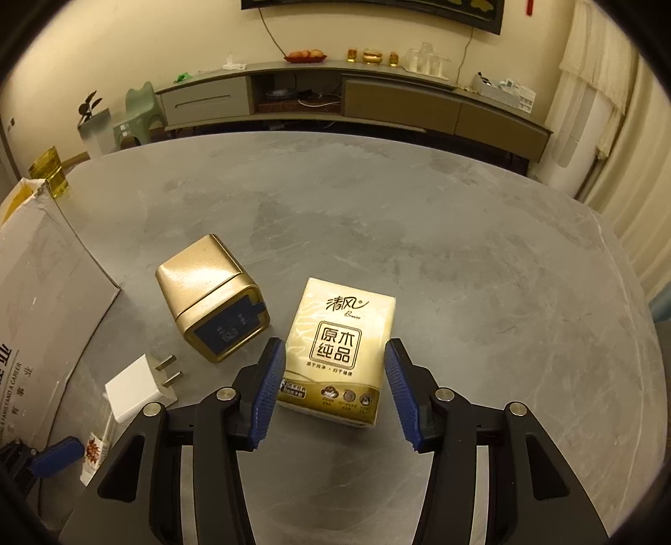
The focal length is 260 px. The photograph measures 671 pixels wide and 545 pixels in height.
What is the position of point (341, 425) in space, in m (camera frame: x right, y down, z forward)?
(0.005, 0.081, 0.125)

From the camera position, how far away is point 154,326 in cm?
15.4

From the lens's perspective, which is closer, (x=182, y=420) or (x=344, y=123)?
(x=182, y=420)

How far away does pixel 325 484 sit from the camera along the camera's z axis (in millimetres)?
105

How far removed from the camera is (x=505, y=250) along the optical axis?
209mm

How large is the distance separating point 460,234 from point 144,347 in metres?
0.280

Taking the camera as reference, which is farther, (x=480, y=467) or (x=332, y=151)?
(x=332, y=151)

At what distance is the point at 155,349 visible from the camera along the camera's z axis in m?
0.144

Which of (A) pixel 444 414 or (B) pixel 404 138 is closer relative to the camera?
(A) pixel 444 414

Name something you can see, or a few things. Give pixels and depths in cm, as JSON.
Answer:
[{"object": "grey stone-look table", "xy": [461, 252], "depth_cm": 20.5}]

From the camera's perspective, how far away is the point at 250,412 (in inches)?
2.70

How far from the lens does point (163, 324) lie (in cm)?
15.6

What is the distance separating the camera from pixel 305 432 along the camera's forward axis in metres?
0.123

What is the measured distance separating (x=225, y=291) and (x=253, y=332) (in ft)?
0.132

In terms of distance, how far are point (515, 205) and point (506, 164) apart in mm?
1456

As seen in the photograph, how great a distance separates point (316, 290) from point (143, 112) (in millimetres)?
1962

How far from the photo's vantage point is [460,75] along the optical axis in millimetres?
1035

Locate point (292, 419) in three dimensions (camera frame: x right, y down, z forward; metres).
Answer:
(-0.022, 0.079, 0.127)
